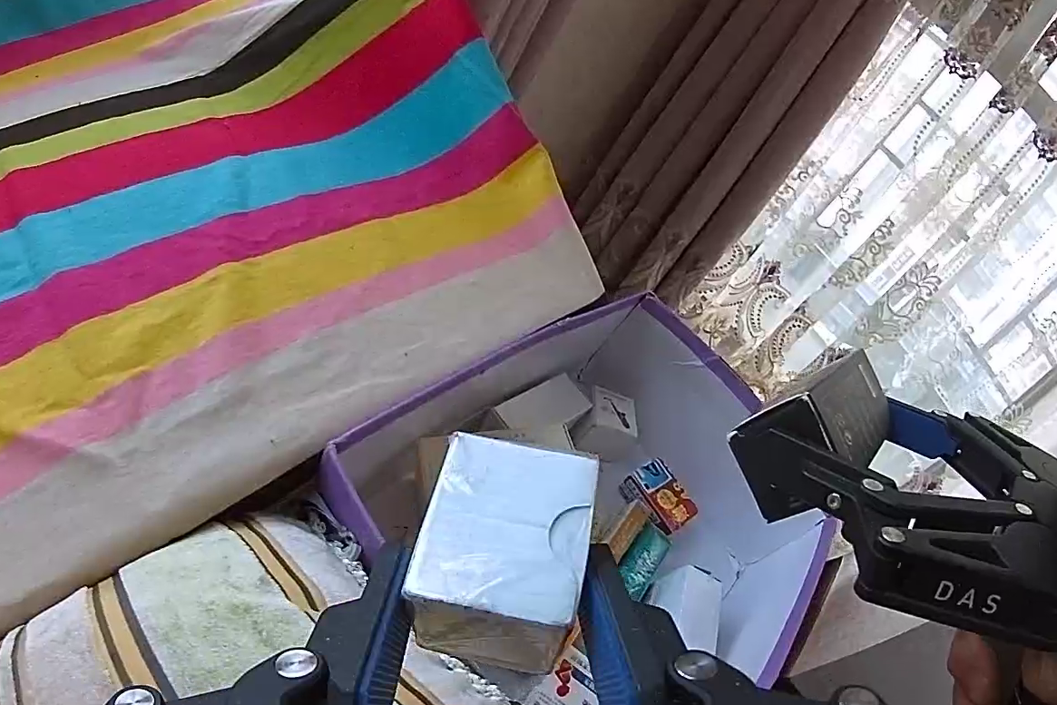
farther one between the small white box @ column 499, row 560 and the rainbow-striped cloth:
The rainbow-striped cloth.
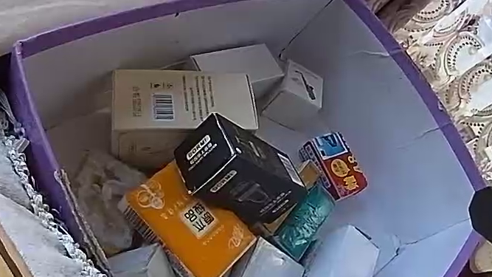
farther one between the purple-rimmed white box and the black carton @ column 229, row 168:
The purple-rimmed white box.
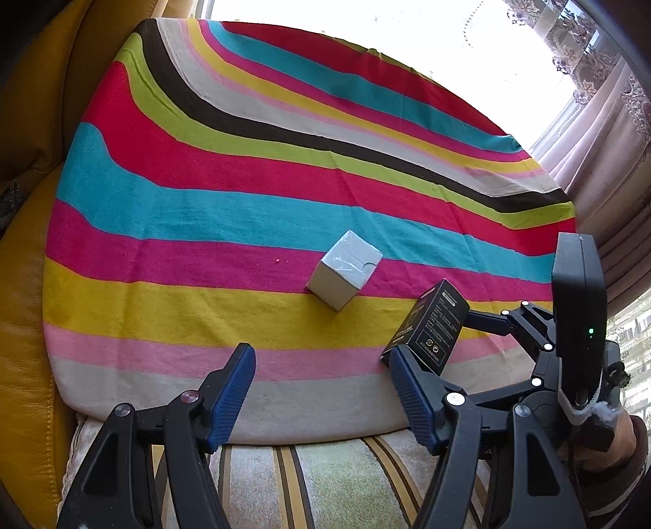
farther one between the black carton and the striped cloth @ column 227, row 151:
The striped cloth.
